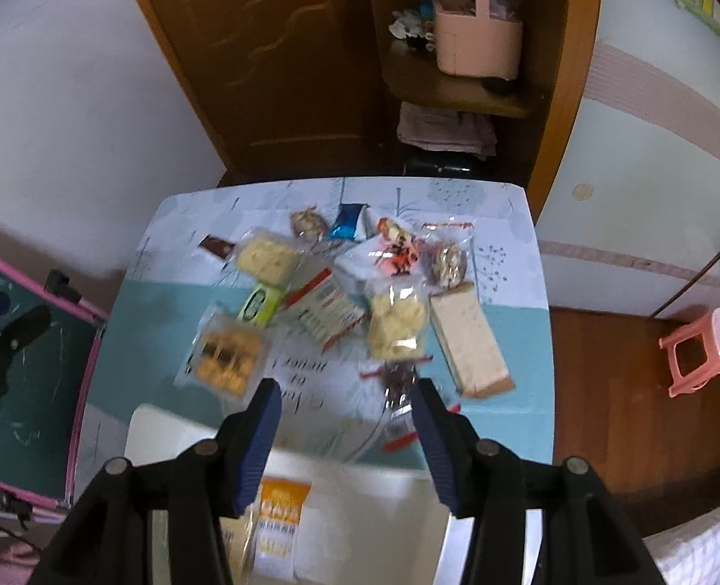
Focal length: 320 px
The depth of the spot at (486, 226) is 15.8 in.
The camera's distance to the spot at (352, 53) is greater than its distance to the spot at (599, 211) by 13.1 in.
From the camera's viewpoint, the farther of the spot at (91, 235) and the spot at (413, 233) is the spot at (91, 235).
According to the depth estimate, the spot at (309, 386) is 13.2 in from the camera.
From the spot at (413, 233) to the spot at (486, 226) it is 4.3 in.
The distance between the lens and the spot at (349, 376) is 13.2 in.
